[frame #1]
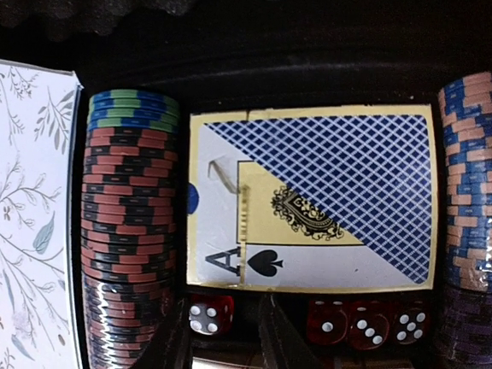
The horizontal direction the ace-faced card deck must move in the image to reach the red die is left.
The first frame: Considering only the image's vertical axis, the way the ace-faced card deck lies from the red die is up.
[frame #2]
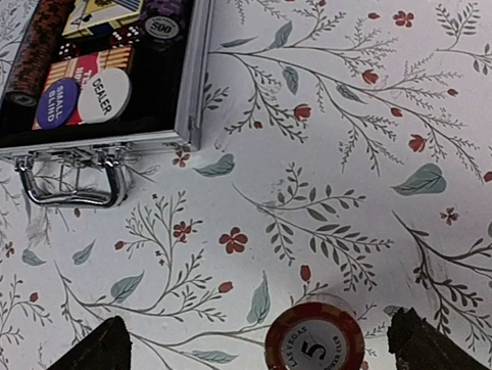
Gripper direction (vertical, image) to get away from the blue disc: down.
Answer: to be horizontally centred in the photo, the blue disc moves right.
